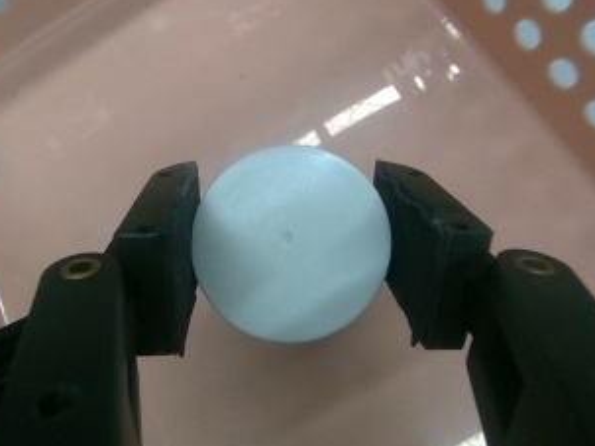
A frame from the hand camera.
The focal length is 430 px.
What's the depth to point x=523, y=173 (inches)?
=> 5.5 inches
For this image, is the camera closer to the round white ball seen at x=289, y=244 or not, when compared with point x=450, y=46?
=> Yes
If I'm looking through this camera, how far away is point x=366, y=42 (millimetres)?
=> 153 millimetres
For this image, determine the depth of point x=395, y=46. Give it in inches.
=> 6.0 inches
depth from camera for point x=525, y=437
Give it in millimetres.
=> 57 millimetres
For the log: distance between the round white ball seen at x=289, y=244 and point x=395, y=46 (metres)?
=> 0.103 metres
